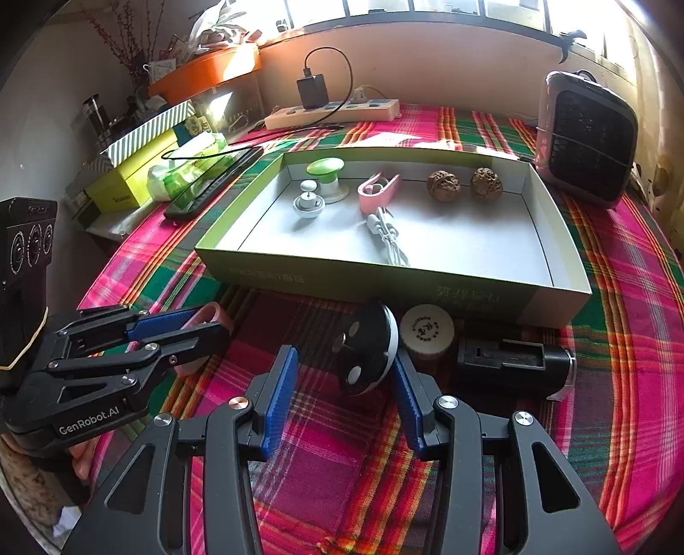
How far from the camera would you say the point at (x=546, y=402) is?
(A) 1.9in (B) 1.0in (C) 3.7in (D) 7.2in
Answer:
C
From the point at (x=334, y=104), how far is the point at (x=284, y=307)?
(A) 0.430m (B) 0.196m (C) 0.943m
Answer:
A
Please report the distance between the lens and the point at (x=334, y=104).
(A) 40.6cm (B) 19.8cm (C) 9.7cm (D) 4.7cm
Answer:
A
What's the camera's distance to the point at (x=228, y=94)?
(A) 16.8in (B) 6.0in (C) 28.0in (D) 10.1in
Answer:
A
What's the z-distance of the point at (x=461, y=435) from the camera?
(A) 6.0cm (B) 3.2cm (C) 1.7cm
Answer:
A
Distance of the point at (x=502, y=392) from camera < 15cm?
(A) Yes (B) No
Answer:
A
